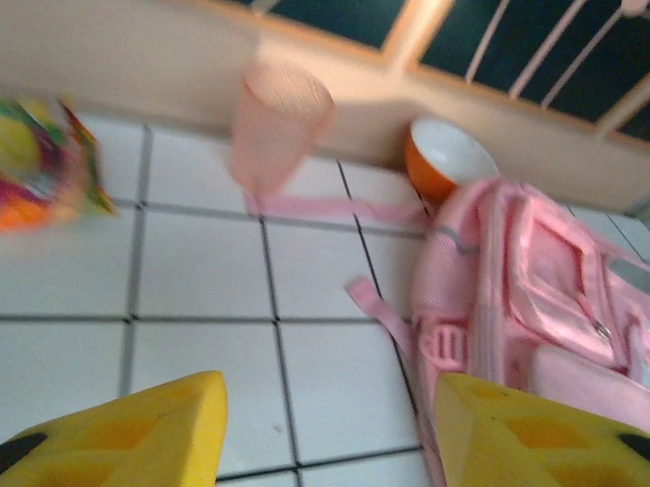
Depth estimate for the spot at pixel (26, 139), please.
28 cm.
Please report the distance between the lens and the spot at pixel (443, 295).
33 cm.
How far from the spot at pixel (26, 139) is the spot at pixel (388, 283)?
30 cm.
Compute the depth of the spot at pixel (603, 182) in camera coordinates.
65 cm.
